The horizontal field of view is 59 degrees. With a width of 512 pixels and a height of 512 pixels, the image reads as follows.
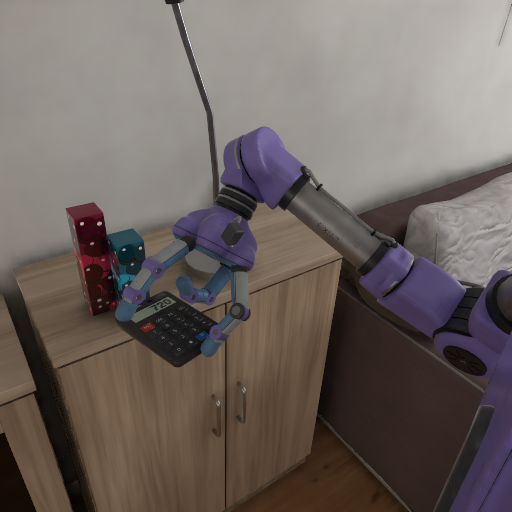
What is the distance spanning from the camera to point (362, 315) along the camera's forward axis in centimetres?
129.0

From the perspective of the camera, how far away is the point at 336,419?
1.553 metres

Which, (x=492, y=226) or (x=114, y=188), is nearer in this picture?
(x=114, y=188)

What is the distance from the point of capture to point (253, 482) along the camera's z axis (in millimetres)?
1339

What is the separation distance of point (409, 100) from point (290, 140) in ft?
1.616

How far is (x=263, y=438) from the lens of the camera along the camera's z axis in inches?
49.32

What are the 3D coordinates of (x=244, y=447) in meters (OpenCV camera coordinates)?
(-0.031, 0.518, 1.215)

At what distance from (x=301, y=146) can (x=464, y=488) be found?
4.066ft

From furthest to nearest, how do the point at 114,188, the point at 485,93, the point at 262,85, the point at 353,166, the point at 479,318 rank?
the point at 485,93
the point at 353,166
the point at 262,85
the point at 114,188
the point at 479,318

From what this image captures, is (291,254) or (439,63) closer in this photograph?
(291,254)

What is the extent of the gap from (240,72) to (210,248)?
62.5 centimetres

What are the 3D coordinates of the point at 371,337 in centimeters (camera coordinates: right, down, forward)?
(33.1, 23.3, 128.5)

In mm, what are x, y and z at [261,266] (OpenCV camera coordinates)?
(12, 23, 982)

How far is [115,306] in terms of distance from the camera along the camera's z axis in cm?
83.7

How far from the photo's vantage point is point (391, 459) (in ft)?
4.471

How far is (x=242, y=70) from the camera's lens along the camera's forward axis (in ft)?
3.469

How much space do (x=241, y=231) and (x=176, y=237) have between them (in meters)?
0.123

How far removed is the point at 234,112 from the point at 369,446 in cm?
110.2

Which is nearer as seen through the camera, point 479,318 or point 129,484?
point 479,318

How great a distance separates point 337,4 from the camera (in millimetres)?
1127

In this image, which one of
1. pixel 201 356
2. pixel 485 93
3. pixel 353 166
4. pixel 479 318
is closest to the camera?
pixel 479 318

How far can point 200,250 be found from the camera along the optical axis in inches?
24.75

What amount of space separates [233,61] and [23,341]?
2.669 ft
